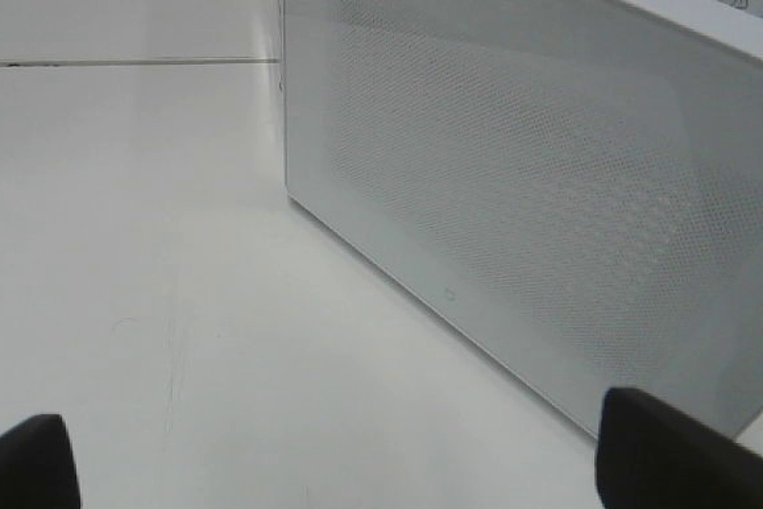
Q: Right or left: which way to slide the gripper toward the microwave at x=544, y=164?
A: Right
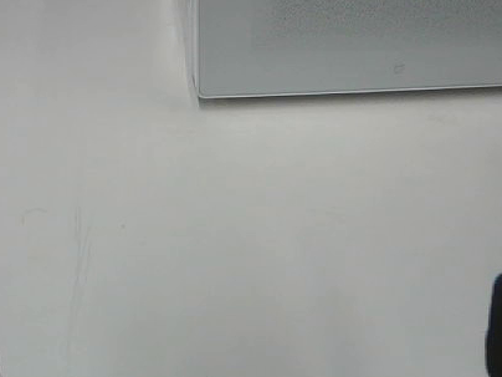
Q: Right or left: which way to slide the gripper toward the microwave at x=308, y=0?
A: Right
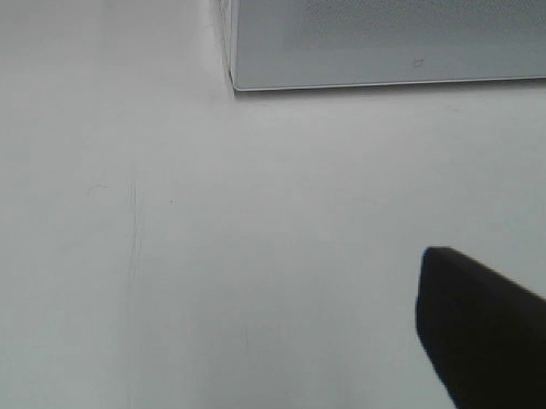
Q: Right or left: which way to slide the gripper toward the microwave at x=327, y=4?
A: Right
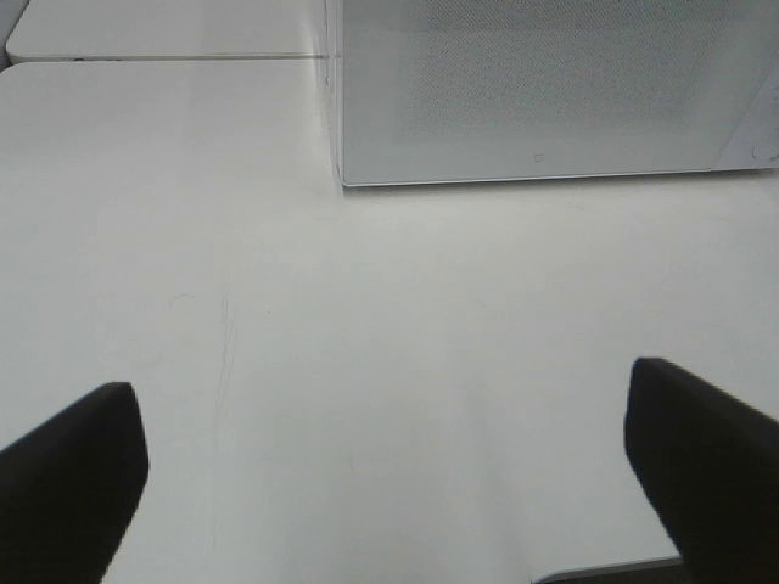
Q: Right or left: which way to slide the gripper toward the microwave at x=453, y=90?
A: Right
